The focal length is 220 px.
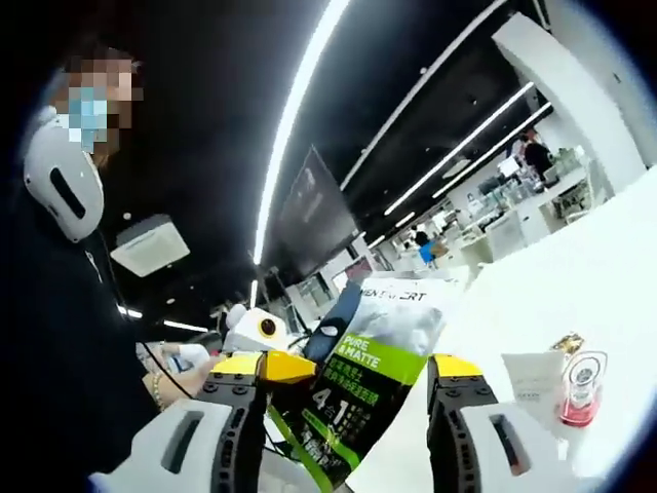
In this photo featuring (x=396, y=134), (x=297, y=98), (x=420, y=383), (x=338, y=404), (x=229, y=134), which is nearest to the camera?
(x=338, y=404)

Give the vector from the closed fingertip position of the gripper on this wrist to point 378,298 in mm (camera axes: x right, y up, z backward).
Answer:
(13, 27, -16)

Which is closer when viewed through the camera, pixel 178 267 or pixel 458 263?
pixel 458 263

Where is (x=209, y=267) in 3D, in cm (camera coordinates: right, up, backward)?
(-257.5, -21.7, -366.5)

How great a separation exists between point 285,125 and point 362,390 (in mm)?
2215

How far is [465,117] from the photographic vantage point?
10.080 ft

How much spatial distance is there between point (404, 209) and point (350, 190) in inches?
79.43

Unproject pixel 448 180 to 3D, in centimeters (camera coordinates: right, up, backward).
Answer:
(280.6, 201.3, -498.5)

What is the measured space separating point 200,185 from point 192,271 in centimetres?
216.8

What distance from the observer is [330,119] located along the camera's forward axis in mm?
2268

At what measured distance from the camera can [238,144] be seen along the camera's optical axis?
6.208 ft

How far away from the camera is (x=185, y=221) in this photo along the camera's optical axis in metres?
2.36

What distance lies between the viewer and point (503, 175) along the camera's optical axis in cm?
372.6

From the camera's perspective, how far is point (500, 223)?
1457 mm

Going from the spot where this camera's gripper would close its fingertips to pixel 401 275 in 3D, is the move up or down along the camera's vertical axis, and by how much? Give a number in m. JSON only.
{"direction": "up", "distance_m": 0.042}

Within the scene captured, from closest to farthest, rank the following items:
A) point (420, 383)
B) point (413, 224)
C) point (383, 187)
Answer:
point (420, 383), point (383, 187), point (413, 224)

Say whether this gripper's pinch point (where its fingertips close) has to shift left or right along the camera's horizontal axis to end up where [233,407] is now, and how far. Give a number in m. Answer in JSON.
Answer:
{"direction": "left", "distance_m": 0.048}

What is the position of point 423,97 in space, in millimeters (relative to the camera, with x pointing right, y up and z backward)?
(1192, 2331, -2367)

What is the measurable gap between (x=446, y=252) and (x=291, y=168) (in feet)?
8.08

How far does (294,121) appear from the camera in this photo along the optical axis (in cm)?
177.6

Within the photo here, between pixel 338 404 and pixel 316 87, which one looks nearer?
pixel 338 404

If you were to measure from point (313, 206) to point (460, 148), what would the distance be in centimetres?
488.3

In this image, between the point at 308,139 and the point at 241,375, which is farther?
the point at 308,139

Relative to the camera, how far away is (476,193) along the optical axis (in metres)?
4.66

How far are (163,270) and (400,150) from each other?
15.767 feet

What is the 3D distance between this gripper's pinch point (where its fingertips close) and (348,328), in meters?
0.02

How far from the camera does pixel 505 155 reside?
160.83 inches
